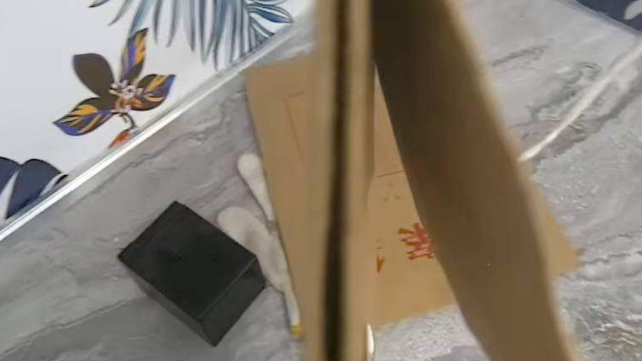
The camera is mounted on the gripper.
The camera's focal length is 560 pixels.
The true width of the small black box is 2.9 in.
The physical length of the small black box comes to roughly 4.5 in.
